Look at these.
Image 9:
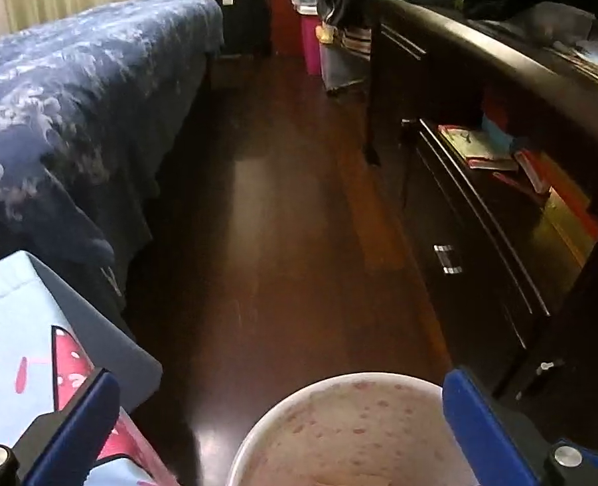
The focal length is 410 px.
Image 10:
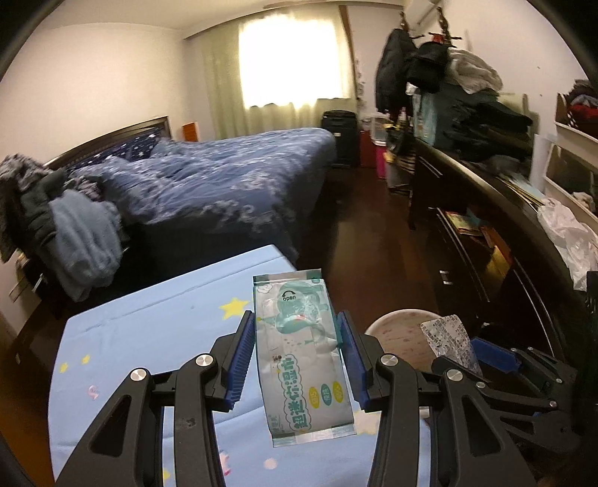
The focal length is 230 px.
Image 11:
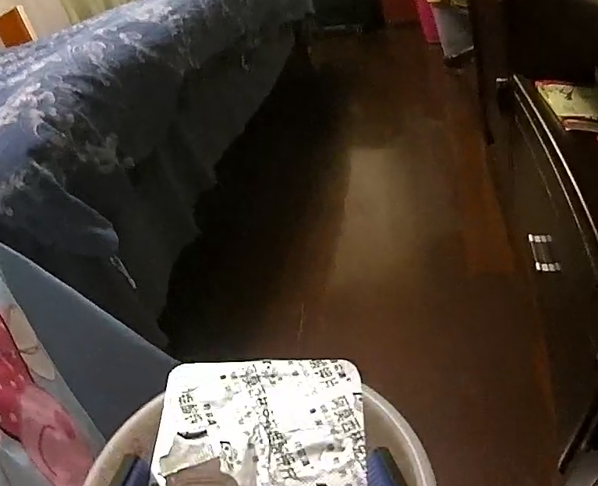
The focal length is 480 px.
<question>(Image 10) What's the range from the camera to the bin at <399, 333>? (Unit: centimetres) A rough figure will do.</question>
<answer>approximately 44 cm</answer>
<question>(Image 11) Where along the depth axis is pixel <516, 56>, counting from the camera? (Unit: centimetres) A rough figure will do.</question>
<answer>approximately 74 cm</answer>
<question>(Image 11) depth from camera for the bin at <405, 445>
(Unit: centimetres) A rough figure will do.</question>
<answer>approximately 24 cm</answer>
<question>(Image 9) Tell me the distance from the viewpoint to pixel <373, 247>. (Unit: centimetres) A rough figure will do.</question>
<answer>approximately 110 cm</answer>
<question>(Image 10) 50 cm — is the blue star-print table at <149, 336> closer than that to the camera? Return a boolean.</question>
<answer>true</answer>
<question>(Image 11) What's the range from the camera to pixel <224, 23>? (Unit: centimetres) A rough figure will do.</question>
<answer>approximately 107 cm</answer>
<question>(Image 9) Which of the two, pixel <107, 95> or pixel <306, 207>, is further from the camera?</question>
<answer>pixel <306, 207></answer>
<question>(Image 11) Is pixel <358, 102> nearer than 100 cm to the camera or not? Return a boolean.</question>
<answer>false</answer>
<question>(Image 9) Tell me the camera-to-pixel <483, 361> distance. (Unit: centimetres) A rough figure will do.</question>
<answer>approximately 63 cm</answer>
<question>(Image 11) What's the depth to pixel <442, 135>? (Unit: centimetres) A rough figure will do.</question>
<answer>approximately 139 cm</answer>
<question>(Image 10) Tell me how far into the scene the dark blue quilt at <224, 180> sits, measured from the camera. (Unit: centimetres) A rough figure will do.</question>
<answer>approximately 73 cm</answer>
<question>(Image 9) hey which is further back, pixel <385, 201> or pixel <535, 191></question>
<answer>pixel <385, 201></answer>
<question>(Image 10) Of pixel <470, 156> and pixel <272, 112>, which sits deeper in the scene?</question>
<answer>pixel <272, 112></answer>
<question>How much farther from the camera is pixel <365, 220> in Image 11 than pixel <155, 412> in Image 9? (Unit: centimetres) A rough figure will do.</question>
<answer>42 cm</answer>
